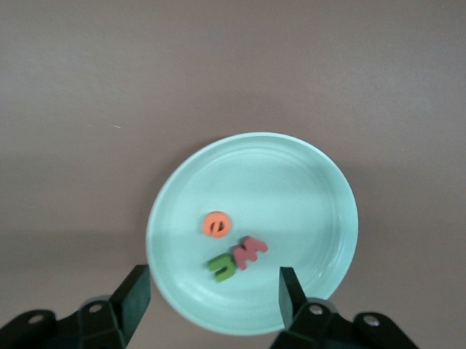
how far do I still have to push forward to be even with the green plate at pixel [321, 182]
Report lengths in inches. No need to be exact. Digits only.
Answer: 4
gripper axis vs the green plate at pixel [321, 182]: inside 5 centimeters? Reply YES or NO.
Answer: NO.
